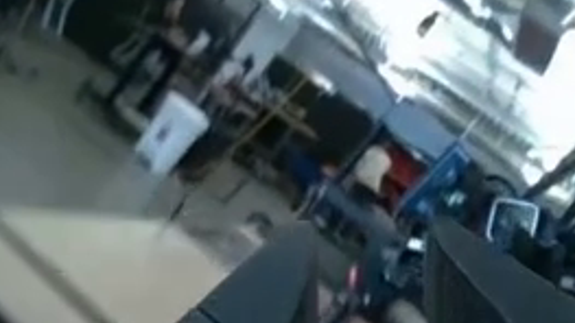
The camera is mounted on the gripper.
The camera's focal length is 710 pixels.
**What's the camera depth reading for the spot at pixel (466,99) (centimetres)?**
Approximately 479 cm

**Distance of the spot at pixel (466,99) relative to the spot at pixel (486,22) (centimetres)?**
Approximately 53 cm

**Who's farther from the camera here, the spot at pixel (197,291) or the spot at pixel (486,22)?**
The spot at pixel (486,22)

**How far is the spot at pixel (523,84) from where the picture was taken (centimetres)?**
Approximately 475 cm

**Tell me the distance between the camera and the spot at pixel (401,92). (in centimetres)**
Approximately 488 cm

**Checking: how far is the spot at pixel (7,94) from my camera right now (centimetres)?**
Approximately 505 cm

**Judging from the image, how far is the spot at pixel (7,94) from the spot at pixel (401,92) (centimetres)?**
Approximately 277 cm

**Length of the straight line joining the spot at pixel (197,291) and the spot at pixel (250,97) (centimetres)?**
Approximately 440 cm

